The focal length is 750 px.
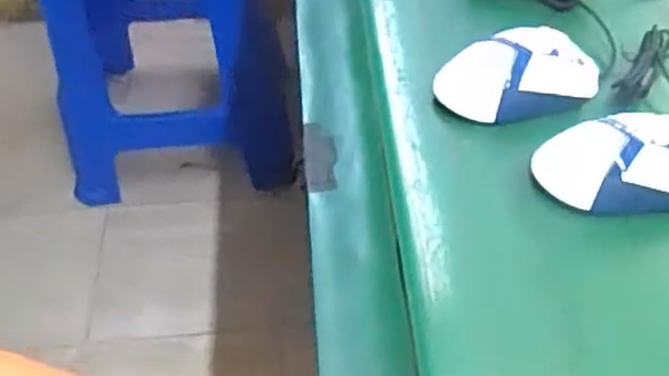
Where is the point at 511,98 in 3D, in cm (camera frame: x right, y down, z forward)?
(13.0, -6.5, 54.1)

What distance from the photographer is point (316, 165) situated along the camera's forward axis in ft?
1.69

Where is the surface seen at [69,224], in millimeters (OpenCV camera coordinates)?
(-529, 77, 1622)

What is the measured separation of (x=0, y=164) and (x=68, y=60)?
0.39m

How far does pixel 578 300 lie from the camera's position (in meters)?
0.47

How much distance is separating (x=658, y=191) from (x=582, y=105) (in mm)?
112

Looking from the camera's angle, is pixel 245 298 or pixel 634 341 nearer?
pixel 634 341

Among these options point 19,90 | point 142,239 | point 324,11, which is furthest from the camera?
point 19,90

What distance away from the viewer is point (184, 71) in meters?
1.99

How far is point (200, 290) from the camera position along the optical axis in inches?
59.69

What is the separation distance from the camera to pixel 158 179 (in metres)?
1.64

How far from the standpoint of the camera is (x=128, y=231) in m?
1.59

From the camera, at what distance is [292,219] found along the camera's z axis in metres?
1.67

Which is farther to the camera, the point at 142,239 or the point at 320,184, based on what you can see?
the point at 142,239

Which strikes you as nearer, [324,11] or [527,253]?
[527,253]

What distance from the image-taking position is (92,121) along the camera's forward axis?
5.211ft

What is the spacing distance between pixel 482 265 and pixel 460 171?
0.08 metres

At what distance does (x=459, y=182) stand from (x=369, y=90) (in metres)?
0.10

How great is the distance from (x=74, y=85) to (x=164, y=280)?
429mm

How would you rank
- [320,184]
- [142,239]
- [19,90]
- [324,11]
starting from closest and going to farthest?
[320,184], [324,11], [142,239], [19,90]

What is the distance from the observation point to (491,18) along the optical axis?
0.69 m

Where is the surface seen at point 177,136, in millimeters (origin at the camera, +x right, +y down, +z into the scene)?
(-309, -102, 1591)

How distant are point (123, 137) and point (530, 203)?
3.989 feet
